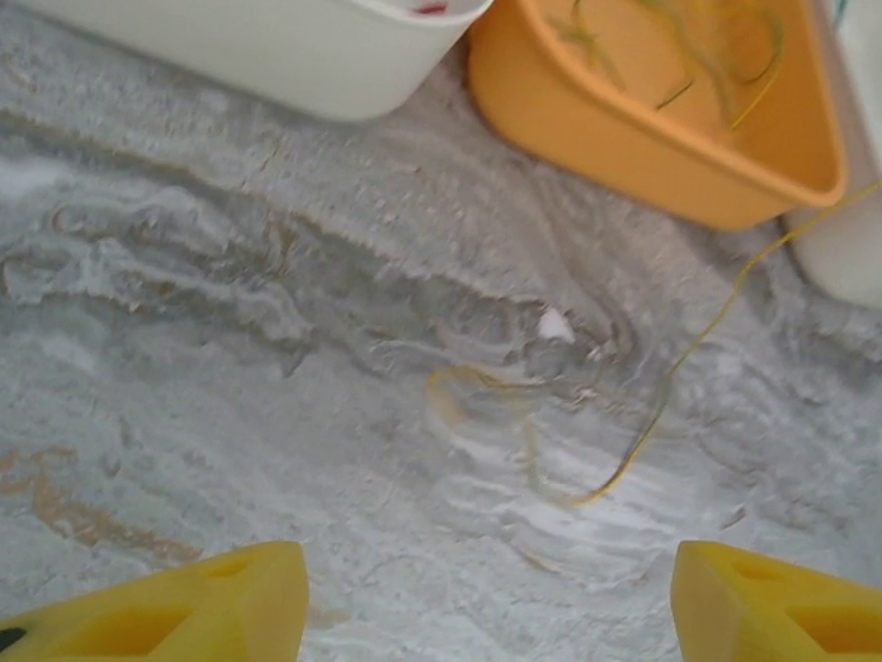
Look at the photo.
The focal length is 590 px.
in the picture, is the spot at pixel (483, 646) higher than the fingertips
no

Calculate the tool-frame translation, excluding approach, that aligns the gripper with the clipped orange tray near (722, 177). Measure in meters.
0.122 m right; 0.022 m up

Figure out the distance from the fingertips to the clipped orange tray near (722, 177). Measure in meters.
0.278 m

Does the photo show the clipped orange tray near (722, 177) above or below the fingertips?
above

